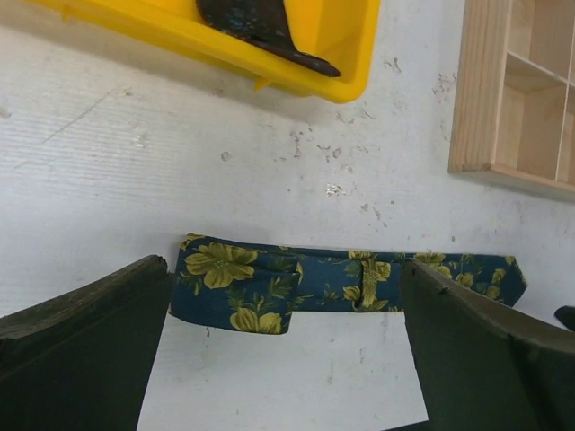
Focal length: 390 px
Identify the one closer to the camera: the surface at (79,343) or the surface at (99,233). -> The surface at (79,343)
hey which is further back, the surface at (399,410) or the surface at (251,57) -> The surface at (399,410)
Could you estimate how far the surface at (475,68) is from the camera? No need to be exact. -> Roughly 38 cm
